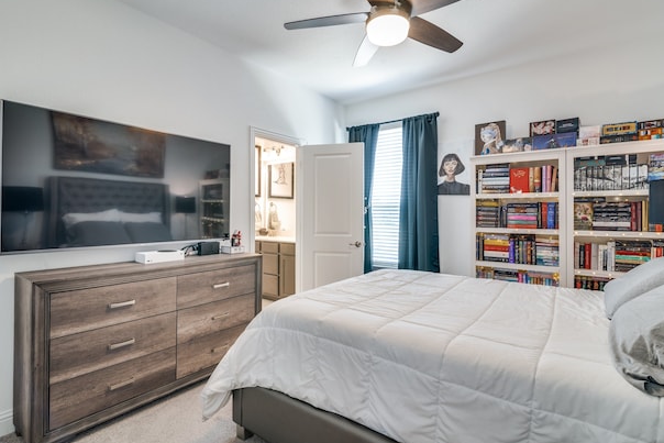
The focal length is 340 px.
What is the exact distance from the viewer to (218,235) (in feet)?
9.77

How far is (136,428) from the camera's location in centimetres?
199

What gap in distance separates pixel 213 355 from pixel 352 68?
115 inches

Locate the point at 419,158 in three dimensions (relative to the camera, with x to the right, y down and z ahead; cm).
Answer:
(100, -72, 390)

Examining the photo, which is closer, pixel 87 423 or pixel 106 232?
pixel 87 423

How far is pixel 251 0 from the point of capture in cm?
237

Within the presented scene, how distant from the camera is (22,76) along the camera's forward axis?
78.5 inches

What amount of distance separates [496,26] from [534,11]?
276mm

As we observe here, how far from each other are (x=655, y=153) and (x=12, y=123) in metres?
4.35

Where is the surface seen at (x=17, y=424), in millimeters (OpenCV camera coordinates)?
(-1762, 1137, 1923)

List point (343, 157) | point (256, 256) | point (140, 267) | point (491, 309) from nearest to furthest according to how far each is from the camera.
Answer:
point (491, 309) → point (140, 267) → point (256, 256) → point (343, 157)

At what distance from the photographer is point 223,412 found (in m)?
2.16

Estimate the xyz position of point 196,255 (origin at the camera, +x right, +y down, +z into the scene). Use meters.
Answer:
(-1.10, 0.28, 2.77)

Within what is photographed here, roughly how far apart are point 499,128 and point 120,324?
3.67m

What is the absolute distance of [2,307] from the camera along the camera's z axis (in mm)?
1931

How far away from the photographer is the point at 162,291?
2.22 meters

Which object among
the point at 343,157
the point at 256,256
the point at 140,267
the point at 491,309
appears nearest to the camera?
the point at 491,309

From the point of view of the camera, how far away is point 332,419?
146cm

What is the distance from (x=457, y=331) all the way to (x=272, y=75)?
10.5 feet

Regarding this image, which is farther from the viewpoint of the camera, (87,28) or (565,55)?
(565,55)

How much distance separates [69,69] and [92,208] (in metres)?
0.90

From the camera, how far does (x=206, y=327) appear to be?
97.3 inches

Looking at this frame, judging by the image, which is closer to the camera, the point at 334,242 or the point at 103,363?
the point at 103,363
